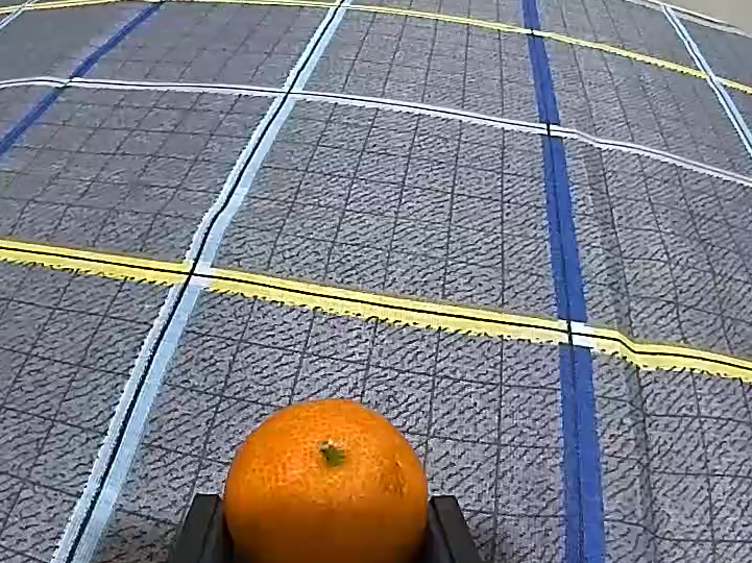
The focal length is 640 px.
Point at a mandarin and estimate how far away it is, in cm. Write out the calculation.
Location: (323, 502)
Edge pixels: (224, 513), (425, 490)
Apparent span = √((425 - 224)² + (513 - 490)²) = 202 px
True span ≈ 3.5 cm
Distance = focal length · true span / apparent span = 640 · 3.5 / 202 = 11.1 cm
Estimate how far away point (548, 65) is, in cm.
26.7
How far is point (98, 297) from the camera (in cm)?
16.9
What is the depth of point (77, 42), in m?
0.29
